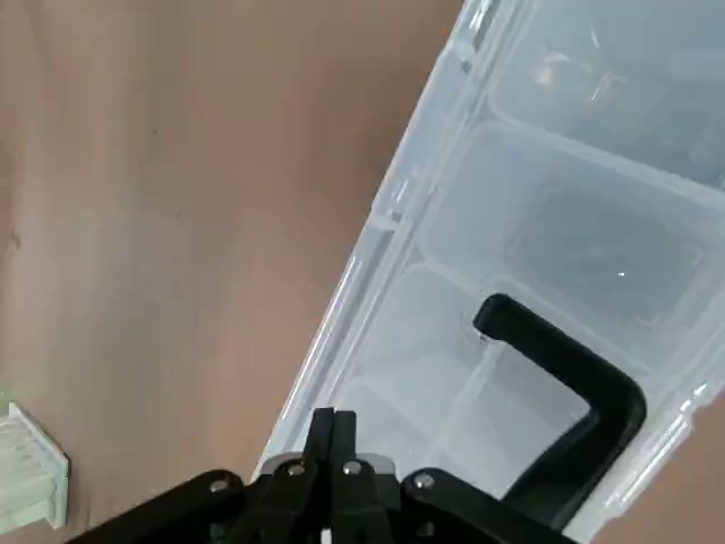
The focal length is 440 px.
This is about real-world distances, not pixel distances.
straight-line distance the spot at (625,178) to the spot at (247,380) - 30.8 centimeters
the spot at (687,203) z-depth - 19.1 centimeters
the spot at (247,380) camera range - 37.1 centimeters
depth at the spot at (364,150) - 29.8 centimeters
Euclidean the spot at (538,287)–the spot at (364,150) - 14.6 centimeters
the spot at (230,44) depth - 38.3 centimeters
